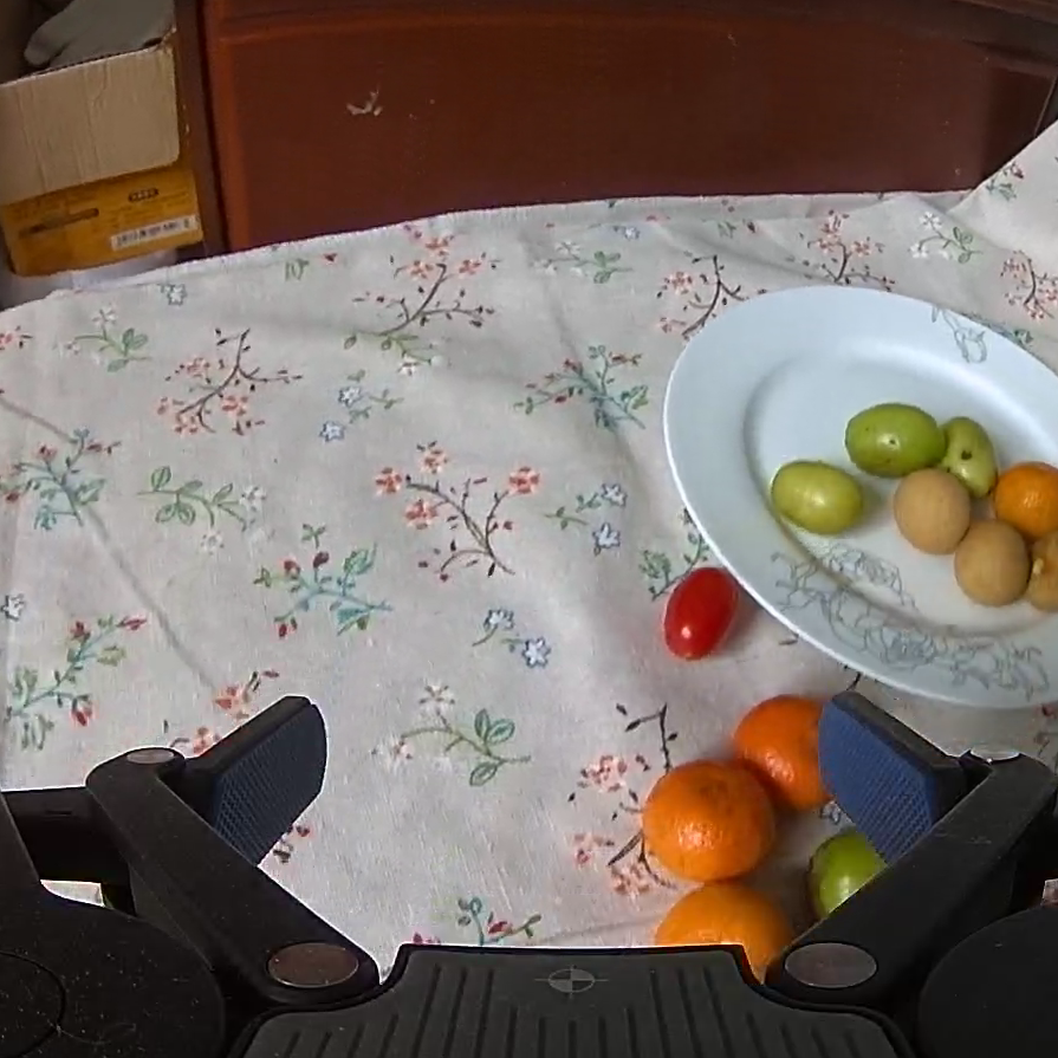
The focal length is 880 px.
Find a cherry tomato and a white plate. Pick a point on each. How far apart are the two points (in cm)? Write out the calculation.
Cherry tomato: pixel (700, 611), depth: about 25.6 cm
White plate: pixel (809, 377), depth: about 34.7 cm
Gap across the image: about 10.0 cm
Depth gap = 34.7 - 25.6 = 9.1 cm
Total distance = sqrt(gap across the image^2 + depth gap^2) = sqrt(10.0^2 + 9.1^2) = 13.5 cm
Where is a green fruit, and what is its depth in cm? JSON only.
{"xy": [844, 870], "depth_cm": 19.9}
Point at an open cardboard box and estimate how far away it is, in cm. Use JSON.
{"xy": [82, 141], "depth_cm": 40.4}
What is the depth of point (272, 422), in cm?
30.8
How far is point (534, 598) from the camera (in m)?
0.270
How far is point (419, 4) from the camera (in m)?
0.302
